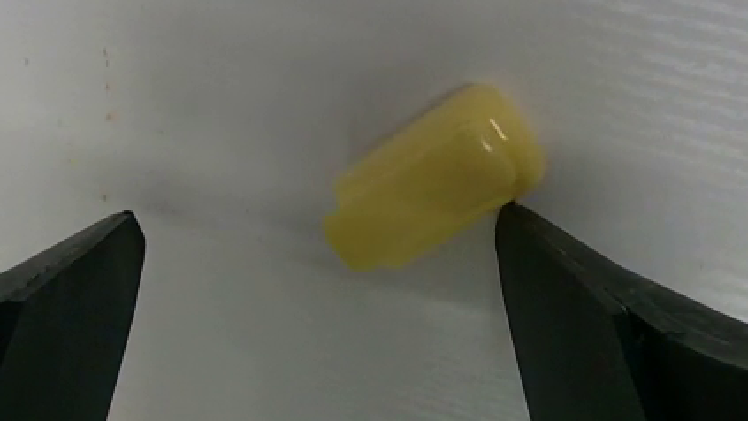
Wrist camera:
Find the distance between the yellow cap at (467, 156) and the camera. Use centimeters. 14 centimeters.
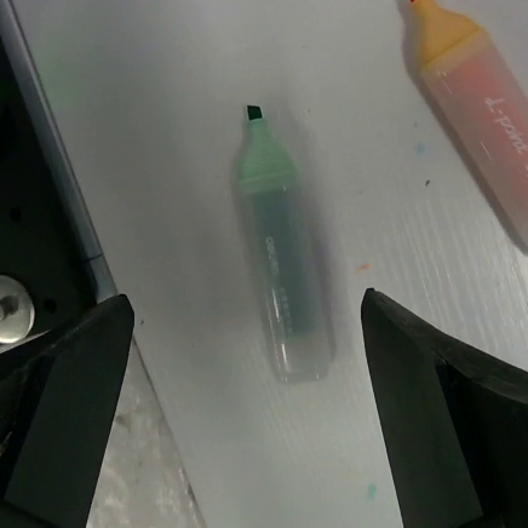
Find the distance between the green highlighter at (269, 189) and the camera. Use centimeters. 18 centimeters.
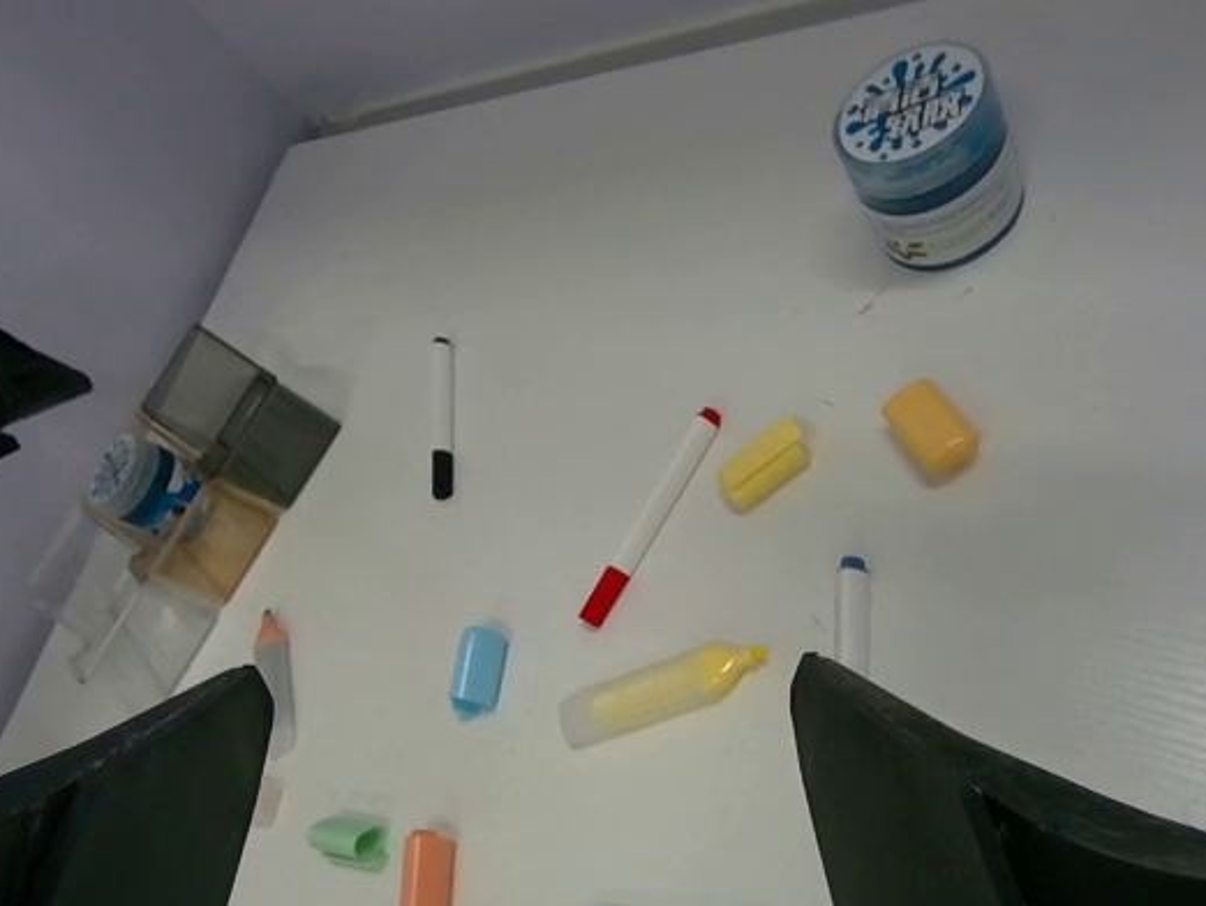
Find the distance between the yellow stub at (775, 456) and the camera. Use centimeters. 41 centimeters.
